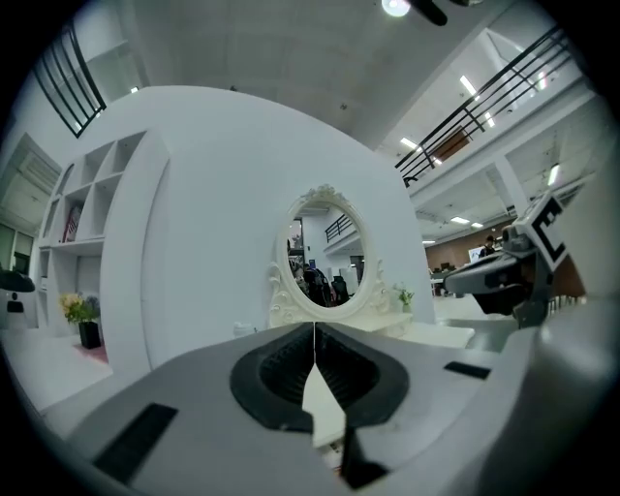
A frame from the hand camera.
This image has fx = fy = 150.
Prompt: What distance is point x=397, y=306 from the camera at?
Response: It's 75.6 centimetres away.

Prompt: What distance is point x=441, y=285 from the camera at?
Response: It's 472.9 centimetres away.

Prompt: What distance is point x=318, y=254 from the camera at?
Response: It's 76.2 centimetres away.

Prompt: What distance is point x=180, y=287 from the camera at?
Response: It's 52.7 centimetres away.

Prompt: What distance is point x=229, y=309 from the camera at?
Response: It's 57.1 centimetres away.

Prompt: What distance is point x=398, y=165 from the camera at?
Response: It's 329.3 centimetres away.

